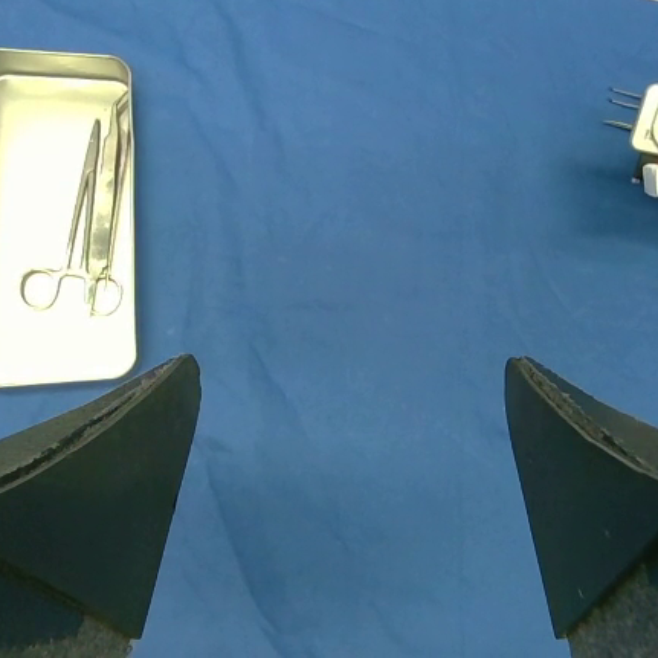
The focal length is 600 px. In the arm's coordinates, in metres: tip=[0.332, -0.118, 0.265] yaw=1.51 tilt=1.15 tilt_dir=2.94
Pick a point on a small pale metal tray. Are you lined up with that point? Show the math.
Small pale metal tray: at (11, 200)
Going straight down, the gripper lands at: (257, 415)
Error right in the picture ≈ -0.157 m
Error up in the picture ≈ 0.126 m
Picture right, in the arm's axes = (cos(yaw), sin(yaw)) = (cos(1.51), sin(1.51)) = (0.061, 0.998)
Picture up, in the arm's axes = (-sin(yaw), cos(yaw)) = (-0.998, 0.061)
Move = error right × picture right + error up × picture up = -0.157 × (0.061, 0.998) + 0.126 × (-0.998, 0.061) = (-0.135, -0.149) m
New position = tip + move = (0.332, -0.118) + (-0.135, -0.149) = (0.197, -0.267) m
Distance to move = √((-0.135)² + (-0.149)²) = 0.201 m
Lined up (within 0.02 m)? 0.201 ≥ 0.02, so no
